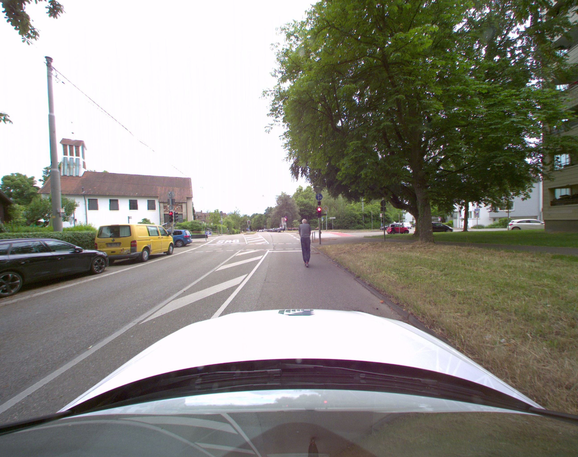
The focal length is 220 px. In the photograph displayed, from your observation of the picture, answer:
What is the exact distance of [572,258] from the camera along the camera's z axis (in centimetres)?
603

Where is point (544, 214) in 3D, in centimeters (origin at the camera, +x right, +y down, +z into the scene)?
(1969, -96, 1696)

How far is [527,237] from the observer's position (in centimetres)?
1288

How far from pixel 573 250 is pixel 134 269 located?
16.8m

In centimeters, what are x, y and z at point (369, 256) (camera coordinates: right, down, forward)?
(300, 111, 847)

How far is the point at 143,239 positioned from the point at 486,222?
51484mm

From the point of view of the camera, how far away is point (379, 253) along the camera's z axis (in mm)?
8739

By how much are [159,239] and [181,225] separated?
3344cm

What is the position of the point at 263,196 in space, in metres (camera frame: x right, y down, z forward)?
(-4.72, -4.85, 34.02)

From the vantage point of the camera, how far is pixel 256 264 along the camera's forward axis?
30.5ft

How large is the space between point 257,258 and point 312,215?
197ft

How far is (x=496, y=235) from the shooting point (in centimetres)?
1635

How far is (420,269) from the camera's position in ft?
18.6

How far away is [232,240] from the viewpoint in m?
26.4

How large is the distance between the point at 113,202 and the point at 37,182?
1115 inches

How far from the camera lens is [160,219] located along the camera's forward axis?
4626 cm

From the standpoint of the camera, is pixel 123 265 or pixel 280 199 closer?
pixel 123 265

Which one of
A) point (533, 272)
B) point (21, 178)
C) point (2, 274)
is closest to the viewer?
point (533, 272)

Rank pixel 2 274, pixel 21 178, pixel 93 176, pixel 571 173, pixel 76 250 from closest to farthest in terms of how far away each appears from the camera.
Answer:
pixel 2 274, pixel 76 250, pixel 571 173, pixel 93 176, pixel 21 178

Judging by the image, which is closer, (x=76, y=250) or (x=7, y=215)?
(x=76, y=250)

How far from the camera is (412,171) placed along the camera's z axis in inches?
428

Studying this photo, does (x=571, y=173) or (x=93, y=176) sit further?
(x=93, y=176)

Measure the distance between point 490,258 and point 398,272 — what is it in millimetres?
3080
